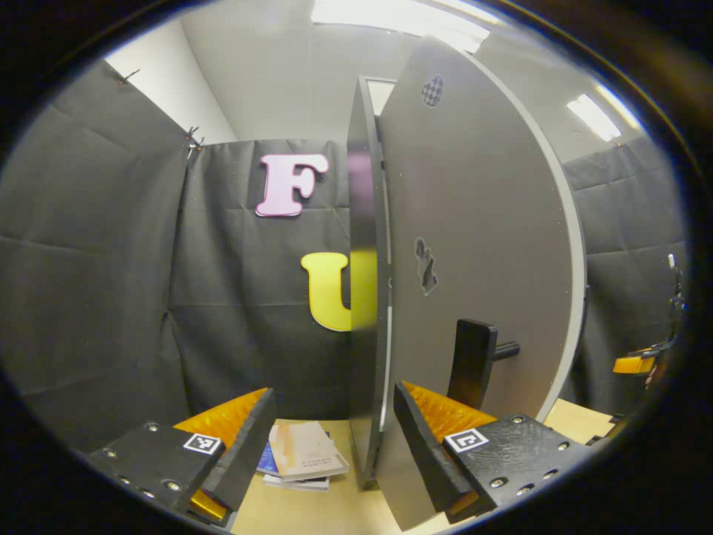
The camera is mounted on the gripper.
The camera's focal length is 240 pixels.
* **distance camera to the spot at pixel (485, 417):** 8 centimeters
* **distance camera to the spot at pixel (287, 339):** 80 centimeters
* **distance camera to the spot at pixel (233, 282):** 80 centimeters
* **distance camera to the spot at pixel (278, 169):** 88 centimeters
